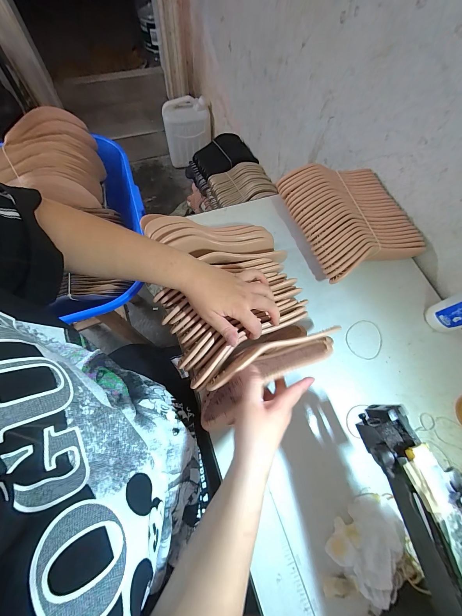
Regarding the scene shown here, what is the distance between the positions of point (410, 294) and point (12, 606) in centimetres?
63.1

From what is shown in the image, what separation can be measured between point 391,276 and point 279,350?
30.1cm

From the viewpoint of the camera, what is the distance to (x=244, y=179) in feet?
3.285

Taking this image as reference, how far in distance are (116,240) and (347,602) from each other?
0.573 metres

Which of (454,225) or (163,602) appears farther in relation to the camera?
(454,225)

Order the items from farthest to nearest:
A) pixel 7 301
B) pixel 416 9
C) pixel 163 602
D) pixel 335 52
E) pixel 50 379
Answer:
pixel 335 52
pixel 416 9
pixel 163 602
pixel 7 301
pixel 50 379

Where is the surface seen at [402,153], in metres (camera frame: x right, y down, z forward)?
(0.335, -0.303, 0.485)

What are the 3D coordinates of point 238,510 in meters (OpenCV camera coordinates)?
(0.008, 0.204, 0.250)

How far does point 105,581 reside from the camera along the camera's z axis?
0.147m

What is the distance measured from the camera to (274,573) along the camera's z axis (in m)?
0.343

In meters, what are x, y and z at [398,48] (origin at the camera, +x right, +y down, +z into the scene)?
(0.288, -0.445, 0.426)

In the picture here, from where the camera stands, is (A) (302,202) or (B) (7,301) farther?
(A) (302,202)

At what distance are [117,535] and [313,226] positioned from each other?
0.497 meters

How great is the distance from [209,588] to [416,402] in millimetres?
404

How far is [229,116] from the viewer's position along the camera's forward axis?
1197 millimetres

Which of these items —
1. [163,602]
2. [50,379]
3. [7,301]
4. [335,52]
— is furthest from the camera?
[335,52]

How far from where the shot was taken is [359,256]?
0.445 metres

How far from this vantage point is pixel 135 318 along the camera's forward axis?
1249 millimetres

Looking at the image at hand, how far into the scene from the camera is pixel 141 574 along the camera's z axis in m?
0.167

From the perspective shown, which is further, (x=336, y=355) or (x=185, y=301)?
(x=336, y=355)

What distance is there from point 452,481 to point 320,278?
1.168 feet

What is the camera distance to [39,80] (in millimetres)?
1241

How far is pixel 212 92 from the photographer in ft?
4.082
